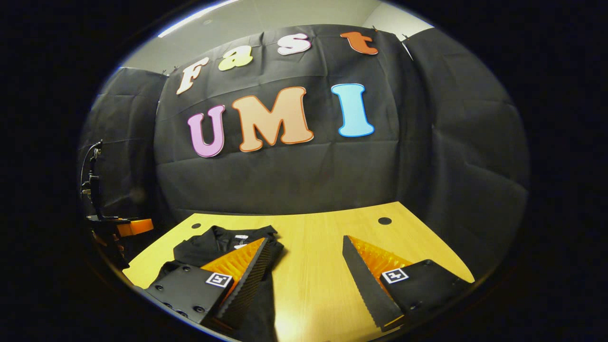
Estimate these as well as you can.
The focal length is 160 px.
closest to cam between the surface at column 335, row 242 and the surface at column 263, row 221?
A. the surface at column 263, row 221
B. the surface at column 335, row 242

B. the surface at column 335, row 242

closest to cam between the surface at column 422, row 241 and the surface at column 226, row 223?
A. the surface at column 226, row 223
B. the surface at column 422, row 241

B. the surface at column 422, row 241

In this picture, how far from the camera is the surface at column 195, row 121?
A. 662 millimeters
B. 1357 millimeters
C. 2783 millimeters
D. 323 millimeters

A. 662 millimeters

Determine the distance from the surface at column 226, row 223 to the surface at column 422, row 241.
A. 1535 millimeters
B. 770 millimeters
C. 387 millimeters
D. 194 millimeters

B. 770 millimeters

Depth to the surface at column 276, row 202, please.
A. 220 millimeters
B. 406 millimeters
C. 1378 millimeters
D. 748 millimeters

D. 748 millimeters

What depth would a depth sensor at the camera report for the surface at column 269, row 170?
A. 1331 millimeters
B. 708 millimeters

B. 708 millimeters

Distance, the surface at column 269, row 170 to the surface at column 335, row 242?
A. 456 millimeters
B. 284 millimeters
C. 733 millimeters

A. 456 millimeters

